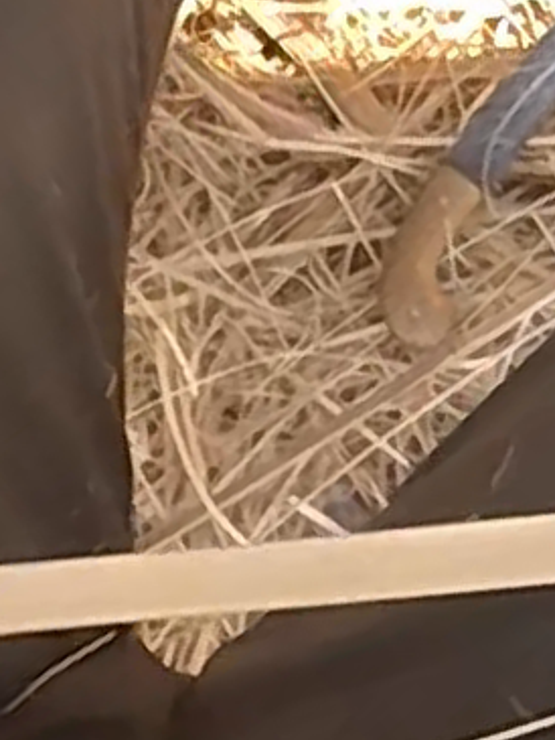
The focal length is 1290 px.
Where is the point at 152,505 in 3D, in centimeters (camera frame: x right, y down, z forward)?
(-6.8, 7.4, 71.1)

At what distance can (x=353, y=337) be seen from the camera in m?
0.726

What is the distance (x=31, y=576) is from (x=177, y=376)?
40.3cm

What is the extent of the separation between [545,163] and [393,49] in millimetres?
114

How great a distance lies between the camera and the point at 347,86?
2.452 feet

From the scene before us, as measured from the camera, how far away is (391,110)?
74.6 centimetres

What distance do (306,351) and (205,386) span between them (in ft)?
0.198

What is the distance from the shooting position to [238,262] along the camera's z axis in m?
0.722

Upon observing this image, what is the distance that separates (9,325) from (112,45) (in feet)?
0.261

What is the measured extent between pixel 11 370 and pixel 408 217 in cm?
40.2

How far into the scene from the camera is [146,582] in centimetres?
29.6

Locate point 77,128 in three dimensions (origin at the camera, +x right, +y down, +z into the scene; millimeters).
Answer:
(-53, -64, 343)

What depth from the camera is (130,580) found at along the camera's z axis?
11.65 inches

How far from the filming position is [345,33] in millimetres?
754

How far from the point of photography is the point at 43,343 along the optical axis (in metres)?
0.355

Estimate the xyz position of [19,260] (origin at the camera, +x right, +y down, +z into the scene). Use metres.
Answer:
(-0.068, -0.029, 0.341)

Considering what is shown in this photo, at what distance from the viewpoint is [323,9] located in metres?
0.755
